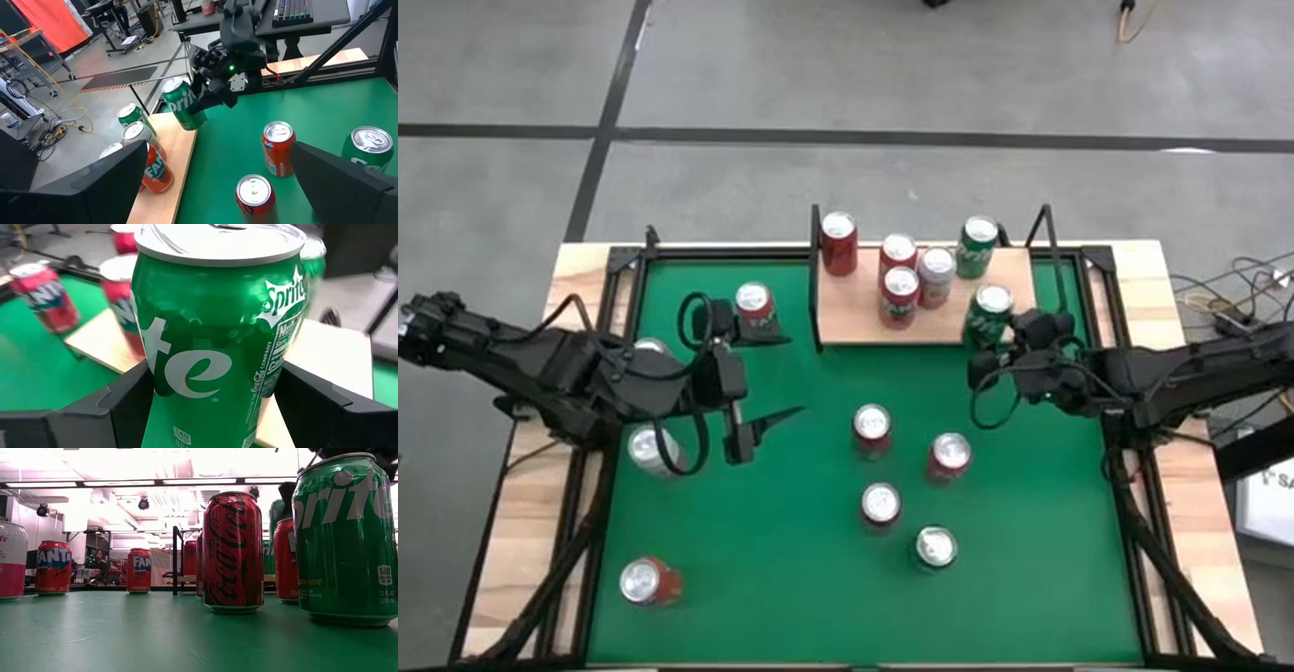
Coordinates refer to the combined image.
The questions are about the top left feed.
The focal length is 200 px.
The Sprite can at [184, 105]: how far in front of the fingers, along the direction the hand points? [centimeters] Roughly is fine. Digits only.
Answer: 32
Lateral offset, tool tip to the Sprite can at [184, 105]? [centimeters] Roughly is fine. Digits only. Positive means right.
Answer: -5
